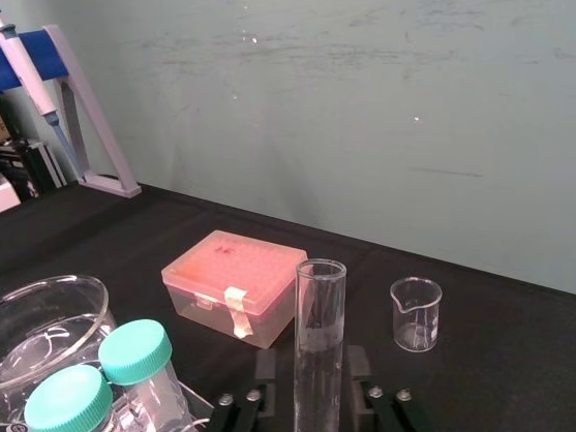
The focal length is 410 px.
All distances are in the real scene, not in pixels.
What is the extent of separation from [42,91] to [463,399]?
2.051 ft

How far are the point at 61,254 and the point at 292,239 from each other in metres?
0.32

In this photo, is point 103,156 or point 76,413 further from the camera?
point 103,156

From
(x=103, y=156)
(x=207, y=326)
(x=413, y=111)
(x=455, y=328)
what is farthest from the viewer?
(x=103, y=156)

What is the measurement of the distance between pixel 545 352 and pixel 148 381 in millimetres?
292

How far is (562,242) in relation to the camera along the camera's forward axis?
2.032ft

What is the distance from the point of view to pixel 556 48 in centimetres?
51.3

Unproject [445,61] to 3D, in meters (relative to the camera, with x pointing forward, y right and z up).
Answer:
(0.598, 0.231, 0.228)

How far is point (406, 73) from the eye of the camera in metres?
0.64

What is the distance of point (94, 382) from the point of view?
186 millimetres

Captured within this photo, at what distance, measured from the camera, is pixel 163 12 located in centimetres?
89.3

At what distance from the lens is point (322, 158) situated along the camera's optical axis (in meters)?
0.82

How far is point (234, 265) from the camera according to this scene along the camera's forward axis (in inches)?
14.92

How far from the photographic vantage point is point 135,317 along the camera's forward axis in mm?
416

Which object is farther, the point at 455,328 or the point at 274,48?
the point at 274,48

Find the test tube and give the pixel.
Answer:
(320,317)

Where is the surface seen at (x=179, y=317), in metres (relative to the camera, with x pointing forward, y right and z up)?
(0.407, -0.109, -0.102)

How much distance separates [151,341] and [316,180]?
68.2 cm
